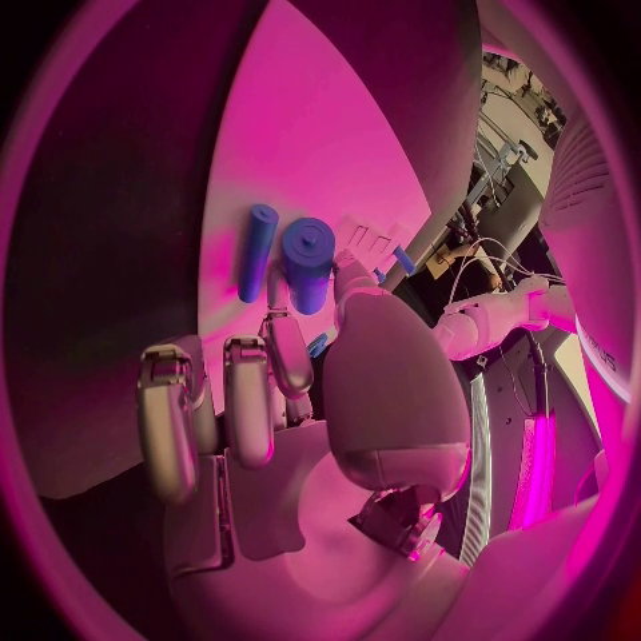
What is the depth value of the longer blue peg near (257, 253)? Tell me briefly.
Approximately 0.088 m.

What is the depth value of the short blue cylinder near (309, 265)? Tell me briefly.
Approximately 0.111 m.

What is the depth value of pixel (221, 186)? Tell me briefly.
Approximately 0.066 m.

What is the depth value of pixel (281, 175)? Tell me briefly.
Approximately 0.081 m.

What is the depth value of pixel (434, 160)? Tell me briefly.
Approximately 0.166 m.

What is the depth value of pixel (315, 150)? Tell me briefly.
Approximately 0.082 m.

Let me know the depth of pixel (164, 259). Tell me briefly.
Roughly 0.071 m from the viewpoint.

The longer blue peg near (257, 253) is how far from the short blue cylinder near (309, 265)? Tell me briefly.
Just about 0.035 m.

